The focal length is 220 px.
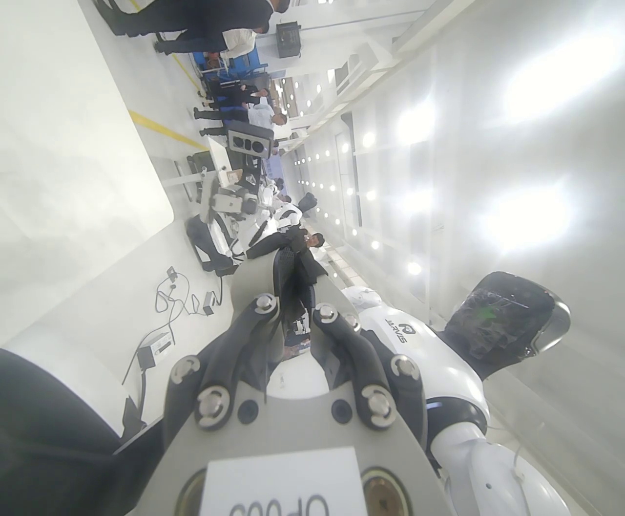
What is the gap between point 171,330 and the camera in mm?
1689

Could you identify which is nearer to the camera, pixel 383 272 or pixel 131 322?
pixel 131 322

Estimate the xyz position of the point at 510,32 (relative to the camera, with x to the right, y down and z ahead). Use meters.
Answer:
(2.986, -3.189, 3.091)

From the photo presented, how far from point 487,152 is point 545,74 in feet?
3.28

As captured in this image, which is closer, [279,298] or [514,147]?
[279,298]

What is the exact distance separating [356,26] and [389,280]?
5896 mm

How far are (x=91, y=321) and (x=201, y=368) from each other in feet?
4.76

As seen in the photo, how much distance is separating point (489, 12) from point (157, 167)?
5.16 meters

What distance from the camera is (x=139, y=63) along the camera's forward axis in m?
2.39

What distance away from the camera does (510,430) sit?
3.87 m

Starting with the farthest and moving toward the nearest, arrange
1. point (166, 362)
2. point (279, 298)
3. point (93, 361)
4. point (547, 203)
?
1. point (547, 203)
2. point (166, 362)
3. point (93, 361)
4. point (279, 298)

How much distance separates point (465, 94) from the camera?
369.3cm

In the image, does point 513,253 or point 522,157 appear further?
point 513,253

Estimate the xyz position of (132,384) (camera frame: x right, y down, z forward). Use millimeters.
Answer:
(-942, 714, 1217)

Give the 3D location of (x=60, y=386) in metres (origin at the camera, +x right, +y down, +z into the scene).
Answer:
(-0.617, 0.333, 0.559)

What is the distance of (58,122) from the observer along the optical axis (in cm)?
39.0

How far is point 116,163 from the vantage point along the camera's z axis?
0.52 meters

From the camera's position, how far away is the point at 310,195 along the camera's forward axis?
9.160 ft

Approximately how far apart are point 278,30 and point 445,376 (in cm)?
619.3

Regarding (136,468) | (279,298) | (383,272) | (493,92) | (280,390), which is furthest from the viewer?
(383,272)

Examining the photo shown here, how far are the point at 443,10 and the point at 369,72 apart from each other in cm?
149.6

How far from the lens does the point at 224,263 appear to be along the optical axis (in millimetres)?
2621

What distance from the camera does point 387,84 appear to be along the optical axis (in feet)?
16.29
